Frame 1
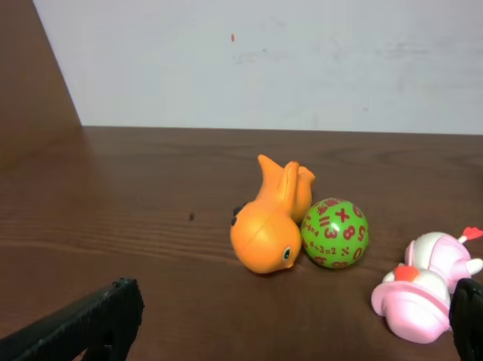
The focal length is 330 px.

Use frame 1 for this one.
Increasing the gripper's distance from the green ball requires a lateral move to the left.
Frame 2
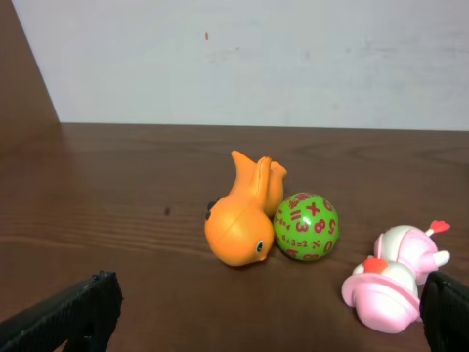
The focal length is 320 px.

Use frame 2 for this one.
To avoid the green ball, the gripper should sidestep left.
